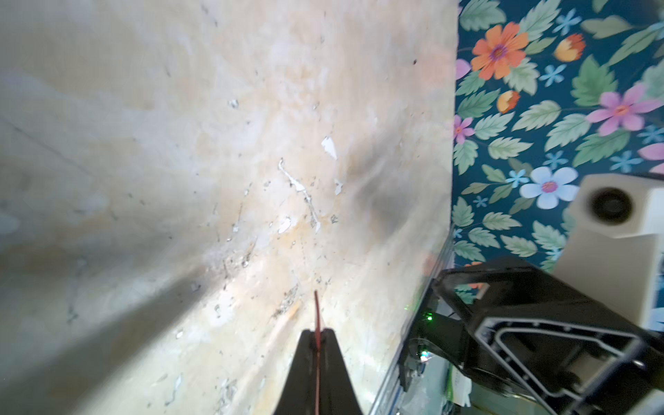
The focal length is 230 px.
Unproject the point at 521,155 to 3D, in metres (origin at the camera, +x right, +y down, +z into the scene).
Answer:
(0.444, -0.110, 0.509)

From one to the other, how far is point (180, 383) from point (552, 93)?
66.6cm

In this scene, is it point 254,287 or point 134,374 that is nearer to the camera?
point 134,374

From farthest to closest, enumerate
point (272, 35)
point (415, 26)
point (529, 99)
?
point (529, 99)
point (415, 26)
point (272, 35)

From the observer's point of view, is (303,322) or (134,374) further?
(303,322)

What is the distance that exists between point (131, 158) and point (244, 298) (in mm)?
80

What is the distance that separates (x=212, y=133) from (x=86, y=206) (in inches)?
1.99

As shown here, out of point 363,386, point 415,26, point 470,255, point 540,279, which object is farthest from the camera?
point 470,255

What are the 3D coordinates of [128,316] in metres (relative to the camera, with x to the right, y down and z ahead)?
(-0.071, 0.038, 0.086)

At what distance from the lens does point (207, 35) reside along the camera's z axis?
9.9 centimetres

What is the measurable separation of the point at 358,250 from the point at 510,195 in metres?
0.537

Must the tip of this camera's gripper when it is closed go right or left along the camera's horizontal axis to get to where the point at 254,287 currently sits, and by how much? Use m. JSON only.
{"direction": "left", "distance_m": 0.037}

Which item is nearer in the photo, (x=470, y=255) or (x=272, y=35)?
(x=272, y=35)

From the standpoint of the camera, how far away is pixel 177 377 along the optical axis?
0.335ft

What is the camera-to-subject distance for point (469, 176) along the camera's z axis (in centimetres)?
58.9

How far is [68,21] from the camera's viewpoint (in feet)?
0.224

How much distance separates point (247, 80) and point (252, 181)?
1.86 inches

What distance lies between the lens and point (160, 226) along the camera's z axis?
91 mm

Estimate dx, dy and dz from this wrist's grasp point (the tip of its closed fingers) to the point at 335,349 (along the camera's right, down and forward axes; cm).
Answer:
(0.5, -0.8, -2.0)

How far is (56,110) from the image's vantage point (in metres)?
0.068

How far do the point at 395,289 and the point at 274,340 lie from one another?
225 mm

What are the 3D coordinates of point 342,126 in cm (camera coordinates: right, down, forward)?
(1.8, -6.2, 18.5)

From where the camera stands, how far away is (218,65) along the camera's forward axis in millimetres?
103

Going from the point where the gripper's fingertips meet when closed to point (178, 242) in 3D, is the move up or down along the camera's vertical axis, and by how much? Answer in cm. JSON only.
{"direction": "up", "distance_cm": 3.7}

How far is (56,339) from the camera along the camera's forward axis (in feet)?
0.236

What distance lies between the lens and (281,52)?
130 millimetres

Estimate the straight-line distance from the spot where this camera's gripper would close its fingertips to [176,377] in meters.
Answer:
0.066
